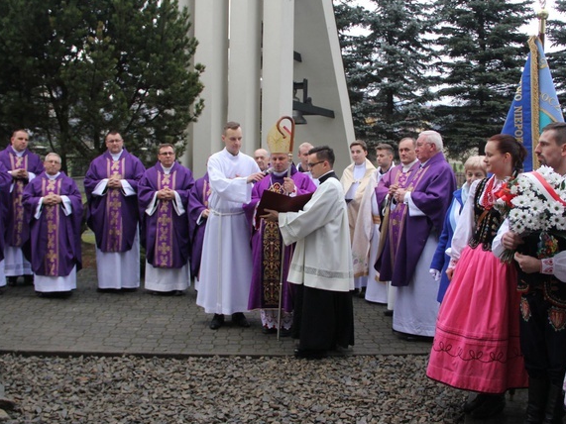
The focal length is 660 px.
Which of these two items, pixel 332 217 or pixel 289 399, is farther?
pixel 332 217

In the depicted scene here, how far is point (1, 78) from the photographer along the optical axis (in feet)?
35.8

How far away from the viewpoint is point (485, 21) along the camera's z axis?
946 inches

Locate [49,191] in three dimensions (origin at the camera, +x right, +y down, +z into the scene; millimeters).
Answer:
(-3244, -284, 9303)

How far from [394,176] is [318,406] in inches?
177

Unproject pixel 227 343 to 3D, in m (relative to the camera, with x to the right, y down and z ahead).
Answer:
(-0.57, 1.36, 6.88)

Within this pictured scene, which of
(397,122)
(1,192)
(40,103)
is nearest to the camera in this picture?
(1,192)

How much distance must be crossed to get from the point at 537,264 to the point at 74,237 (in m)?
7.06

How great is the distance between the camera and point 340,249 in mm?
6289

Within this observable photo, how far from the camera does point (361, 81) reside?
2551 cm

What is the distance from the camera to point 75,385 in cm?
555

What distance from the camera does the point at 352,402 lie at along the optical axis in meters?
5.11

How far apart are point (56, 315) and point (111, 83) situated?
4282 mm

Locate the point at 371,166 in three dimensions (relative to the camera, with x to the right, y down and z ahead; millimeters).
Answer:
(1335, -683, 9895)

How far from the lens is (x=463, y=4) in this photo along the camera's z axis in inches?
952

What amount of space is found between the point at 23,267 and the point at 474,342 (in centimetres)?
763

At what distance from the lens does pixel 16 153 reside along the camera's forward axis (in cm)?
984

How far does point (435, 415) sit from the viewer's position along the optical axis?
188 inches

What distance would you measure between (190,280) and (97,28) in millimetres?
4331

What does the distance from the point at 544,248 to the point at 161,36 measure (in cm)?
891

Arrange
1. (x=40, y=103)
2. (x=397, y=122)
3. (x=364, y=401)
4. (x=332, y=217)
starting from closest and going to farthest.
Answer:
(x=364, y=401), (x=332, y=217), (x=40, y=103), (x=397, y=122)

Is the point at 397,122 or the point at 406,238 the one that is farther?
the point at 397,122
